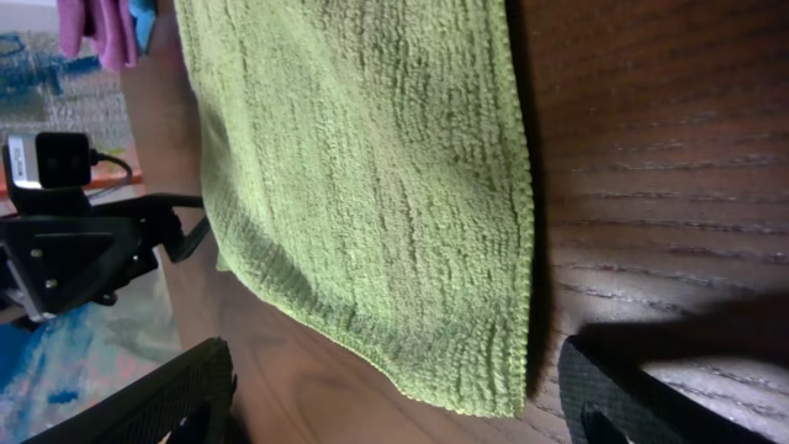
> Along the gripper's forward direction, how far do the fingertips have left to the green cloth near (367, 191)? Measure in inches. Number only.
2.5
> Shift the hand to face the green cloth: how much over and up or down? Measure in inches.
0.3 left / 0.8 up
